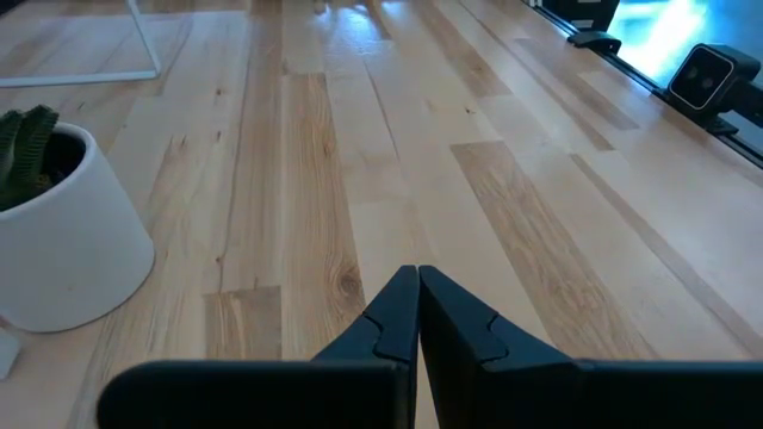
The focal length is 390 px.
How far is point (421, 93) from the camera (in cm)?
38.1
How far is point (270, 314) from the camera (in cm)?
20.4
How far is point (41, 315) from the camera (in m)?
0.181
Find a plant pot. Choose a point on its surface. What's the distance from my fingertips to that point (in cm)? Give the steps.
Where the fingertips would meet: at (419, 285), depth ~ 11.0 cm
Plant pot: at (75, 240), depth ~ 17.0 cm
Ahead = object depth - fingertip depth = 17.0 - 11.0 = 6.0 cm
Right of the fingertips ~ -14.7 cm
Down from the fingertips ~ -0.9 cm
Distance = sqrt(ahead**2 + right**2 + down**2) = sqrt(6.0**2 + (-14.7)**2 + (-0.9)**2) = 15.9 cm
